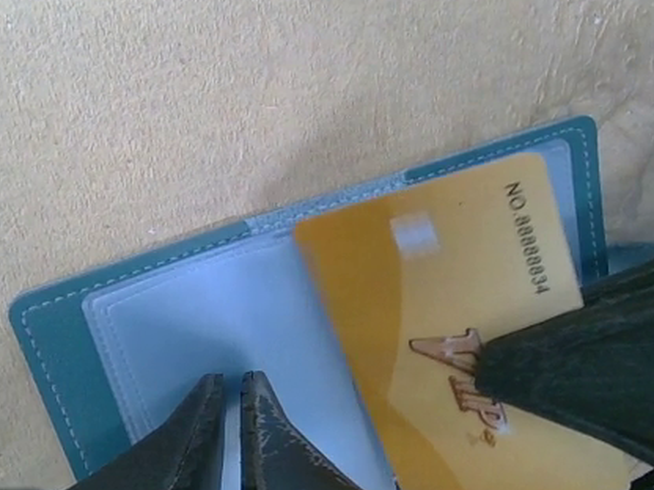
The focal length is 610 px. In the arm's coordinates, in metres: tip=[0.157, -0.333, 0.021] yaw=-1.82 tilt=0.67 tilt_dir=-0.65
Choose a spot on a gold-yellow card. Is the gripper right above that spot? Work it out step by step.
Gold-yellow card: pixel (440, 266)
Spot straight below the gripper: (222, 372)
Offset right in the image ~ 0.038 m
Offset up in the image ~ 0.033 m
Image right, in the arm's axes = (cos(yaw), sin(yaw)) = (cos(-1.82), sin(-1.82)) = (-0.247, -0.969)
Image up, in the arm's axes = (-sin(yaw), cos(yaw)) = (0.969, -0.247)
Move = offset right * image right + offset up * image up = 0.038 * (-0.247, -0.969) + 0.033 * (0.969, -0.247) = (0.023, -0.045) m
Target = tip + move = (0.157, -0.333) + (0.023, -0.045) = (0.180, -0.378) m
Distance to move = sqrt(0.023**2 + (-0.045)**2) = 0.051 m
Lined up (within 0.02 m)? 0.051 >= 0.02, so no
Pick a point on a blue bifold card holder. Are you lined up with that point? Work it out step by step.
Blue bifold card holder: pixel (120, 336)
Spot straight below the gripper: (222, 372)
Offset right in the image ~ -0.025 m
Offset up in the image ~ 0.014 m
Image right, in the arm's axes = (cos(yaw), sin(yaw)) = (cos(-1.82), sin(-1.82)) = (-0.247, -0.969)
Image up, in the arm's axes = (-sin(yaw), cos(yaw)) = (0.969, -0.247)
Move = offset right * image right + offset up * image up = -0.025 * (-0.247, -0.969) + 0.014 * (0.969, -0.247) = (0.020, 0.021) m
Target = tip + move = (0.157, -0.333) + (0.020, 0.021) = (0.177, -0.312) m
Distance to move = sqrt(0.020**2 + 0.021**2) = 0.029 m
Lined up (within 0.02 m)? 0.029 >= 0.02, so no
